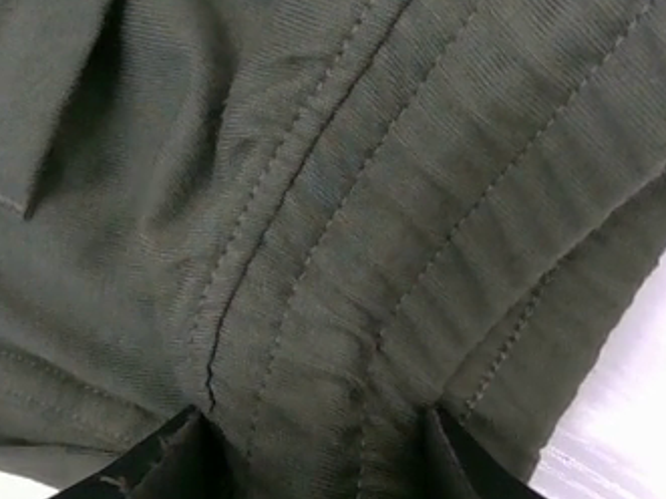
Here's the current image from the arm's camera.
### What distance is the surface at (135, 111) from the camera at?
14.3 cm

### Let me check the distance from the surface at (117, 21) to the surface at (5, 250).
4.7 cm

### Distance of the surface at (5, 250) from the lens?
14.8 cm

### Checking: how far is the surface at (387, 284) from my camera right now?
12.4 cm

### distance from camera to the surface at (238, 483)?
13.8 cm

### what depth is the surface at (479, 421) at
13.6 cm

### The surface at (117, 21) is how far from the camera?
14.0 cm

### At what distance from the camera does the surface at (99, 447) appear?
15.4 cm

